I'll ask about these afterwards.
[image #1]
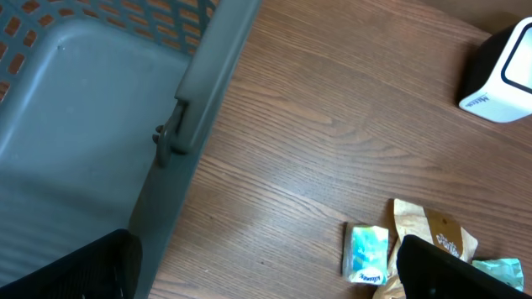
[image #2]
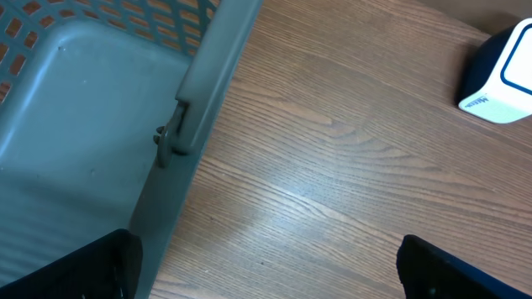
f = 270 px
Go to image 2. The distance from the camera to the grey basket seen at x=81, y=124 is 35.8 cm.
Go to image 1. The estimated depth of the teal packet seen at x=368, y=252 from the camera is 35.0 cm.
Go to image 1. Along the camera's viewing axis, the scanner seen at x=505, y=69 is 37.3 cm out.
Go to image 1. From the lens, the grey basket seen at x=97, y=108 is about 34.1 cm away.
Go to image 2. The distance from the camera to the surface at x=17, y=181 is 33.9 cm.
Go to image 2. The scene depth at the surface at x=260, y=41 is 41.1 cm.
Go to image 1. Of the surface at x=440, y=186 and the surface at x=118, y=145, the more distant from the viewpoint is the surface at x=440, y=186.
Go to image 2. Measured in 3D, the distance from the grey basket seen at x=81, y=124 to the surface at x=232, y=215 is 23.4 cm.
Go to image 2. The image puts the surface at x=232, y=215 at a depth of 37.1 cm.
